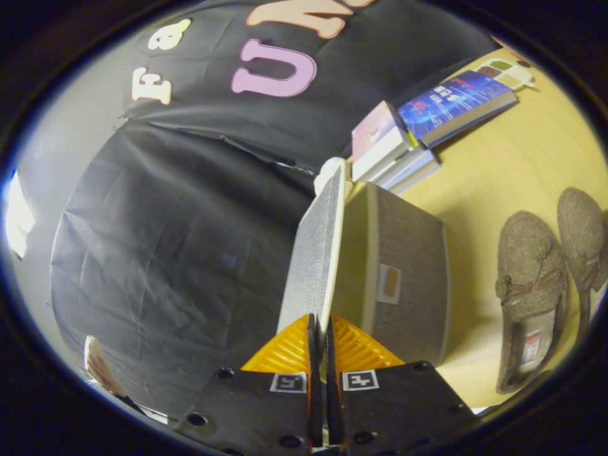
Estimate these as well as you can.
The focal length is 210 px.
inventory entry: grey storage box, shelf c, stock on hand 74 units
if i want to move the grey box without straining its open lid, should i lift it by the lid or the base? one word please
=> base
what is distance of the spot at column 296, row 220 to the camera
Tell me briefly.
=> Approximately 0.939 m.
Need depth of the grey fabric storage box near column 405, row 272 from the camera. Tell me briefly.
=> The grey fabric storage box near column 405, row 272 sits about 0.195 m away.
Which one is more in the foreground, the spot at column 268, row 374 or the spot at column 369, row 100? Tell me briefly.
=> The spot at column 268, row 374, by the look of it.
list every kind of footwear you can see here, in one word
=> slippers
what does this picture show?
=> a gripper reaches toward a grey box with its lid open on a light wooden surface, with some books and a pair of brown slippers nearby and a black sheet with colourful letters beside it.
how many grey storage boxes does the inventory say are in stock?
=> the inventory lists 74 units in stock.
